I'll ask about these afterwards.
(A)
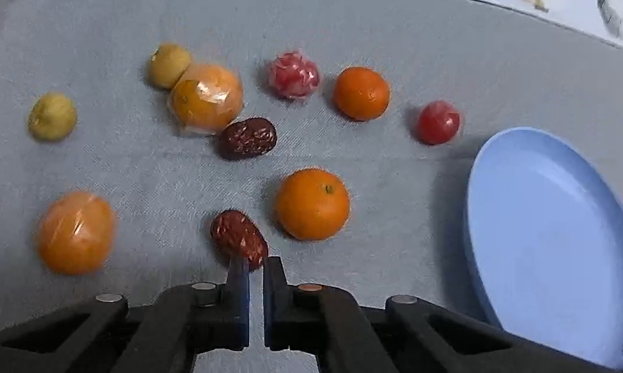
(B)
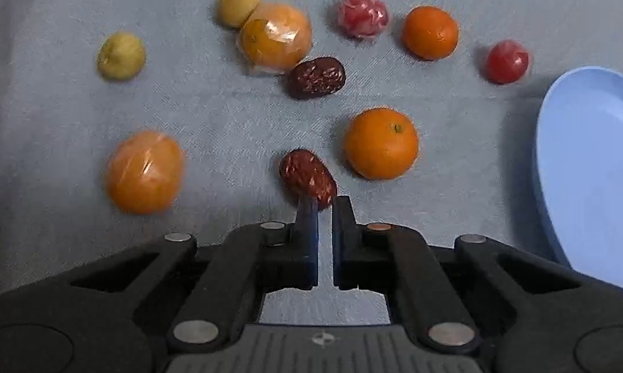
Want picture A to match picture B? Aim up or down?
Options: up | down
down
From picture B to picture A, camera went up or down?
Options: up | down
up
